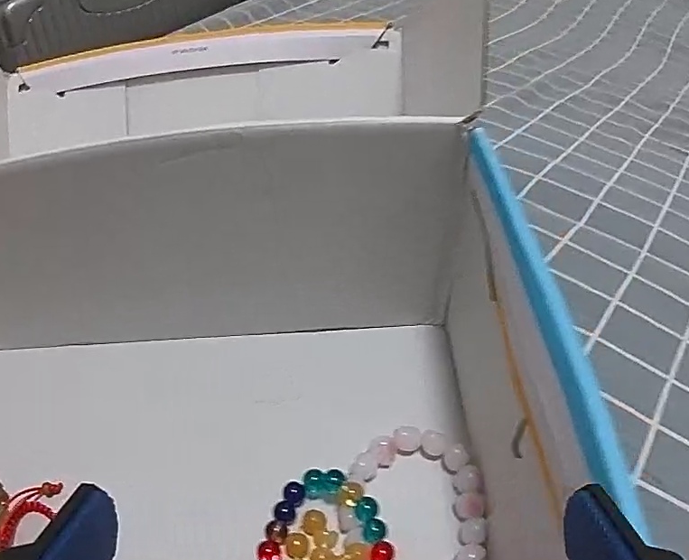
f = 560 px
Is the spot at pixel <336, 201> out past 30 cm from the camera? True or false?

False

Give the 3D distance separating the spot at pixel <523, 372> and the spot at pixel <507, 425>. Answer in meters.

They're about 0.027 m apart.

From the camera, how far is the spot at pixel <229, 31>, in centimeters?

42.8 cm or so.

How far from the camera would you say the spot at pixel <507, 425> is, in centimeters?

The camera is 17.9 cm from the spot at pixel <507, 425>.

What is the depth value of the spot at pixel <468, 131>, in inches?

The depth is 8.4 in.

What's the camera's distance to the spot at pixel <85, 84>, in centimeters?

That's 41.6 cm.

